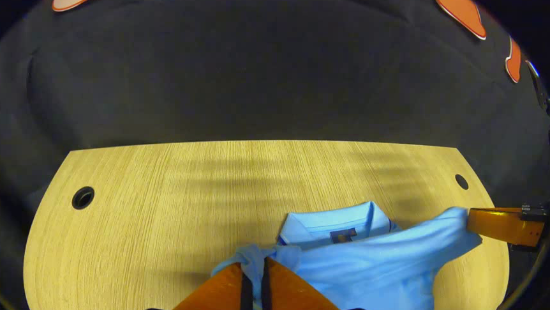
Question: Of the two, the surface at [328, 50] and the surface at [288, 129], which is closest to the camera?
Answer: The surface at [328, 50].

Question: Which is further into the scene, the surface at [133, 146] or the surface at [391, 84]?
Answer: The surface at [133, 146].

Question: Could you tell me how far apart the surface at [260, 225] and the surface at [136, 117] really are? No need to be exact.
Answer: ~12 inches.

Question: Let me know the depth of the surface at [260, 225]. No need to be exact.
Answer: ~11 inches.

